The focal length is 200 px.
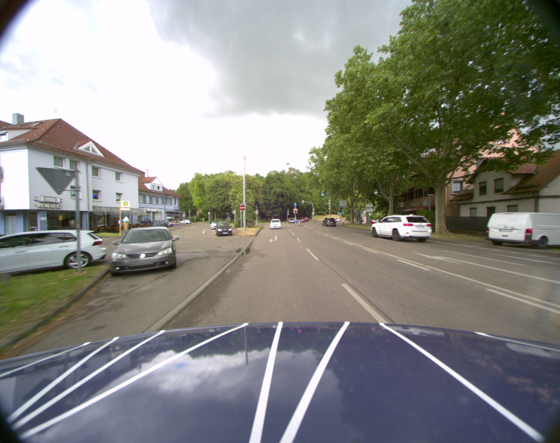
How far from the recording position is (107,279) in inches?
225

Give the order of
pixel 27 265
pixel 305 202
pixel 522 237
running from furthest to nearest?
pixel 305 202, pixel 522 237, pixel 27 265

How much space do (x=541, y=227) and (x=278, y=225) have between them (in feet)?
78.1

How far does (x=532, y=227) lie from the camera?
32.4ft

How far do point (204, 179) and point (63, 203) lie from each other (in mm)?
60782

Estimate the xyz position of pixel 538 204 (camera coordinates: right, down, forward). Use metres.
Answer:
(20.31, -1.48, 15.53)

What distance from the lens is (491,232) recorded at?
11.2 meters

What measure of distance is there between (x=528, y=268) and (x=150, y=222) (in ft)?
159

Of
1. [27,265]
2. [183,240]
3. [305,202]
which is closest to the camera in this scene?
[27,265]

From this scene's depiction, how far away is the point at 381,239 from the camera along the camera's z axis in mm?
14916

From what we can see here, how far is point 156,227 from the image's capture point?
35.5m

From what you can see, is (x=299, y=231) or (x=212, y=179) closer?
(x=299, y=231)

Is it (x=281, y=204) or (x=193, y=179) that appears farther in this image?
(x=193, y=179)

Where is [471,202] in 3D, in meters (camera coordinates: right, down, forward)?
(20.90, -2.29, 21.62)

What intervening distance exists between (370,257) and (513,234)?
8873mm

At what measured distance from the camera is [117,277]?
548 centimetres

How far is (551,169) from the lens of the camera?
15888 mm

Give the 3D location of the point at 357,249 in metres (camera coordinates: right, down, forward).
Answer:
(3.98, 1.35, 10.33)

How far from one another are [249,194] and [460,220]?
3206 centimetres

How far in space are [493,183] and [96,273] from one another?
98.3ft

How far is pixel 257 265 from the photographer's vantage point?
7.73 meters

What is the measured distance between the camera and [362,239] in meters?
15.1

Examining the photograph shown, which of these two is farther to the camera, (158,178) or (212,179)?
(212,179)
